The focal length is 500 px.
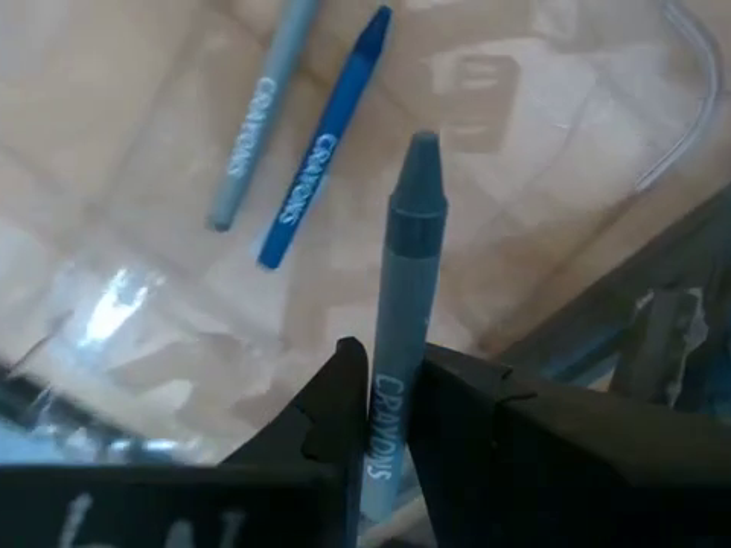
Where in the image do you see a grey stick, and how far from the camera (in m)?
(401,289), 0.077 m

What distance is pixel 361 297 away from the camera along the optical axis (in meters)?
0.18

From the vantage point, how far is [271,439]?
2.38 inches

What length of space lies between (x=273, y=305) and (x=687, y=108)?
0.15 metres

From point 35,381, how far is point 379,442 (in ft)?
0.61

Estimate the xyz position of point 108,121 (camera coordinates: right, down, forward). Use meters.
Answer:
(-0.081, -0.048, 0.151)

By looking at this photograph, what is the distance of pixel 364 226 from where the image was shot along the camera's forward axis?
0.17 meters

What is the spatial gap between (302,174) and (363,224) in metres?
0.03

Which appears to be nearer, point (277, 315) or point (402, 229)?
point (402, 229)

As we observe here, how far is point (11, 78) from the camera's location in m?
0.14

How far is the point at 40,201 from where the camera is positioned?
0.538 ft

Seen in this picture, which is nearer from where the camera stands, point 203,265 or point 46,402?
point 203,265

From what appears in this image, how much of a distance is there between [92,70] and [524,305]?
16.6cm

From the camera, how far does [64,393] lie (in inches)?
8.23

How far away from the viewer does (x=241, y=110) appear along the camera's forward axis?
0.486ft

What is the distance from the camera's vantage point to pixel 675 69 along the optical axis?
5.77 inches

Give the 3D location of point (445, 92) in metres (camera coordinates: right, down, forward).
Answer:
(0.024, -0.055, 0.147)

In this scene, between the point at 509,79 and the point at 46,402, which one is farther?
the point at 46,402
